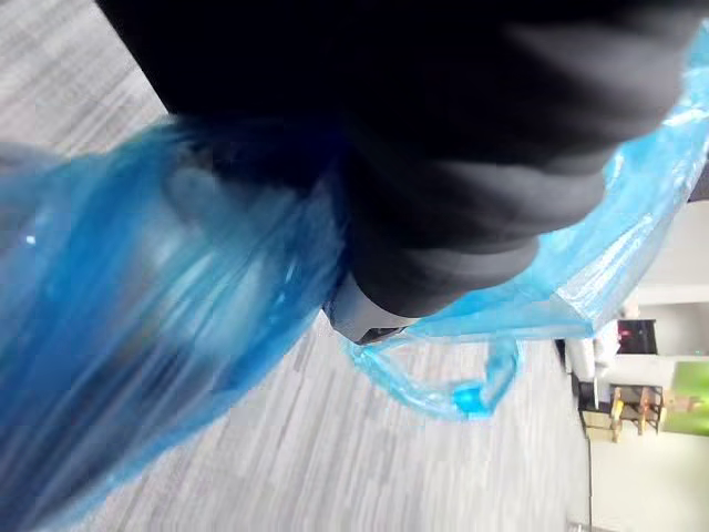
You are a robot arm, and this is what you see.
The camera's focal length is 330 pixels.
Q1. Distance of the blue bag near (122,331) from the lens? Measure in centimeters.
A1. 7.6

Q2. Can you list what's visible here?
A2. I can see shiny blue plastic, black gripper parts, a grey wood-look floor, and some blurry furnishings along a pale wall with a green patch.

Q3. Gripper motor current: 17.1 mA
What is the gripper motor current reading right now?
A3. The gripper motor current reads 17.1 mA.

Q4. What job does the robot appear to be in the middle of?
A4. It seems to be handling translucent blue plastic bags with a black gripper.

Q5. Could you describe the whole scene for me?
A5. The view is tilted sideways and partly blurred, with dark gripper parts in front of crinkled, translucent blue plastic. Behind them is a grey floor with a wood-like grain. Off to the right, the room has pale walls, a green area and some small furnishings.

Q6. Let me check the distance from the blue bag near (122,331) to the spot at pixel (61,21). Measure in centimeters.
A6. 73.4

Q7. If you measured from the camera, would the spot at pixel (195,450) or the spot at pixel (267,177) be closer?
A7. spot at pixel (267,177)

